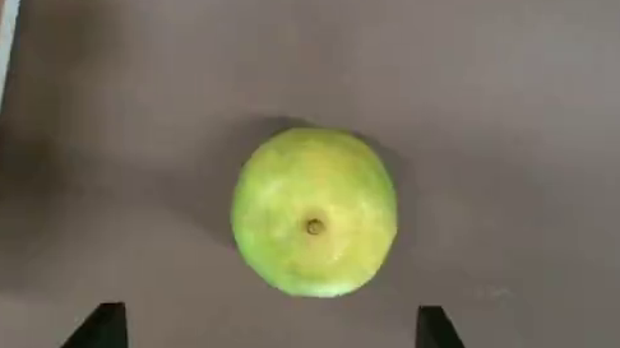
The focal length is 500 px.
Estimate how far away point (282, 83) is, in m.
0.27
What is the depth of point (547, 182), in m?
0.28
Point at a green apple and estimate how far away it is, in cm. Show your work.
Position in the image: (314, 214)
Endpoints: (313, 128), (313, 296)
Size in the image = 296 - 128 = 168 px
Actual size ~ 7.8 cm
Depth = focal length * actual size / size in the image = 500 * 7.8 / 168 = 23.2 cm
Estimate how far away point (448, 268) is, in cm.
29.2
